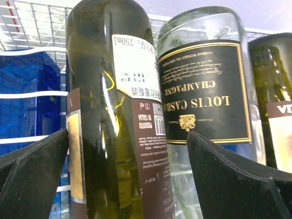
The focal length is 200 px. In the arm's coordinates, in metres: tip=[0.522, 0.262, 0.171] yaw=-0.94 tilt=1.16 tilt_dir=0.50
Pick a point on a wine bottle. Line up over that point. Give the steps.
Wine bottle: pixel (107, 116)
Spot straight below the gripper: (127, 135)
Gap right in the image ≈ -0.019 m
Gap up in the image ≈ 0.008 m
Image right, in the arm's axes = (cos(yaw), sin(yaw)) = (cos(-0.94), sin(-0.94)) = (0.590, -0.808)
Image up, in the arm's axes = (-sin(yaw), cos(yaw)) = (0.808, 0.590)
Move = gap right * image right + gap up * image up = -0.019 * (0.590, -0.808) + 0.008 * (0.808, 0.590) = (-0.005, 0.020) m
Goal = tip + move = (0.522, 0.262) + (-0.005, 0.020) = (0.517, 0.282) m
Length of the move = sqrt((-0.005)^2 + 0.020^2) = 0.021 m
Lined up before moving (within 0.02 m)? 0.021 >= 0.02, so no
